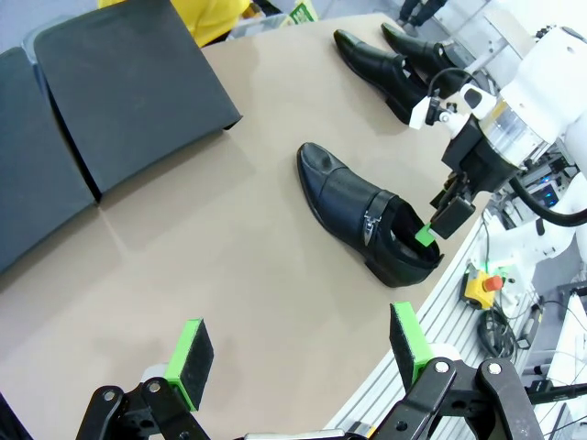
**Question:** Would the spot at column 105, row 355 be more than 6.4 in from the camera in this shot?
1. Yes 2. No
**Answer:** 1

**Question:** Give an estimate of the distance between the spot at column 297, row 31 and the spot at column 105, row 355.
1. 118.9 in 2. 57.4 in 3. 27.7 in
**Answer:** 3

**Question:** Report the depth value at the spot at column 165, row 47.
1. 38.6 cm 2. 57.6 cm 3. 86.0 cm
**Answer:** 1

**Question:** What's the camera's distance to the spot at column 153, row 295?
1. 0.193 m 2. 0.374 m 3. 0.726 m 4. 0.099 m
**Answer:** 2

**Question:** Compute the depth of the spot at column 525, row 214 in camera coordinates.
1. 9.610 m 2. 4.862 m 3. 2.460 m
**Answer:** 3

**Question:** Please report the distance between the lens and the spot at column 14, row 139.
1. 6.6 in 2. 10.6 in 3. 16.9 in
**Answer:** 2

